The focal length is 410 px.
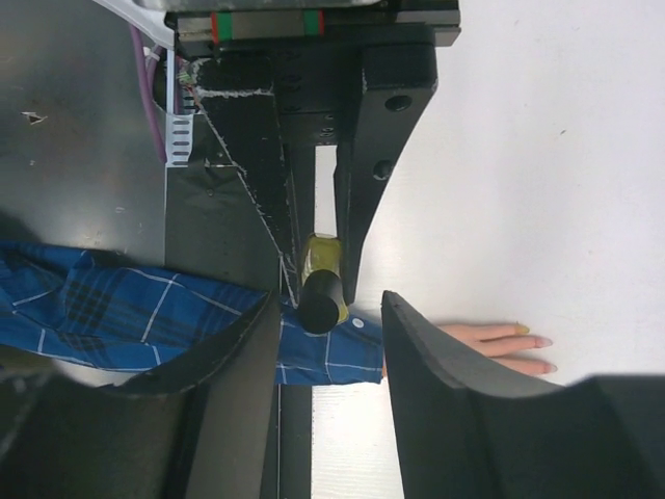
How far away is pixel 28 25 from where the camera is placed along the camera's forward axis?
1.465 ft

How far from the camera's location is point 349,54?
0.115 metres

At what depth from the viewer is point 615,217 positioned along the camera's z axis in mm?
442

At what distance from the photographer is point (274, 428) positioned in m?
0.451

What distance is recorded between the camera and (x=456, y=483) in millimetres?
70

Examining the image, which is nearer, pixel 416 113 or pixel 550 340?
pixel 416 113

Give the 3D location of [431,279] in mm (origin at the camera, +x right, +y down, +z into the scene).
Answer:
(108, 27, 446)

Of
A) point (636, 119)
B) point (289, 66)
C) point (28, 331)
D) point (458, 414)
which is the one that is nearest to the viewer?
point (458, 414)

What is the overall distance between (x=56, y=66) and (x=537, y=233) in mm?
565

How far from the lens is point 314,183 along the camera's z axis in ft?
1.470

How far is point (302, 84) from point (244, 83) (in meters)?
0.030

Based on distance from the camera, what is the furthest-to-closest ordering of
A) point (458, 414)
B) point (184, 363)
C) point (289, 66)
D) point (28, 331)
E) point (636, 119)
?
point (636, 119)
point (28, 331)
point (289, 66)
point (184, 363)
point (458, 414)

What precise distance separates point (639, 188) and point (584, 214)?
0.218ft

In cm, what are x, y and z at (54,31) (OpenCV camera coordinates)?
(-31.0, -24.8, 44.6)

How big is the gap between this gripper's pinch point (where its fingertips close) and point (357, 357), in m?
0.259

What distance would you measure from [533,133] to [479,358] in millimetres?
430

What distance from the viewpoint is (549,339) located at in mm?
445

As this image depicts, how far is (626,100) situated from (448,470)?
0.519m

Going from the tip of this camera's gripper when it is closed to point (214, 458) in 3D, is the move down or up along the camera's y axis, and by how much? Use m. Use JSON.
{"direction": "down", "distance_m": 0.017}

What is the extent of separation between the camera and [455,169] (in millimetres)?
444

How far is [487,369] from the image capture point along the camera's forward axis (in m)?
0.081

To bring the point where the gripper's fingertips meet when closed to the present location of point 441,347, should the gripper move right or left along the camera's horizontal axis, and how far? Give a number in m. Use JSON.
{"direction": "right", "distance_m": 0.026}

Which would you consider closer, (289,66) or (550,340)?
(289,66)

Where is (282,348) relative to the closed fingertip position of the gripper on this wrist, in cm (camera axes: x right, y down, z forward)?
(-5.1, 7.7, 26.0)

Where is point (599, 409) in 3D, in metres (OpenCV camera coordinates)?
(0.023, 0.013, 0.034)

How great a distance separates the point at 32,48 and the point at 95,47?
0.070 metres

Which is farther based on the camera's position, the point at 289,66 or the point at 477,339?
the point at 477,339
